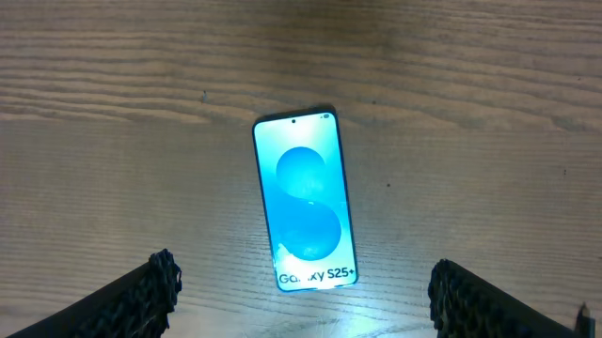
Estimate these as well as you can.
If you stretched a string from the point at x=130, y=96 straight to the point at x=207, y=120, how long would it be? 7.5 centimetres.
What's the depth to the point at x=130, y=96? 27.8 centimetres.
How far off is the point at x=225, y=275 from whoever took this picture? 28.8 centimetres.
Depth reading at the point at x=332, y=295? 28.5 centimetres.
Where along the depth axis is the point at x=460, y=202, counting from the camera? 27.2 centimetres.
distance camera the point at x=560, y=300 27.5 centimetres.
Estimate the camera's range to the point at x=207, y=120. 27.7 centimetres.
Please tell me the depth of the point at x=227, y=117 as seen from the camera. 27.5 centimetres.
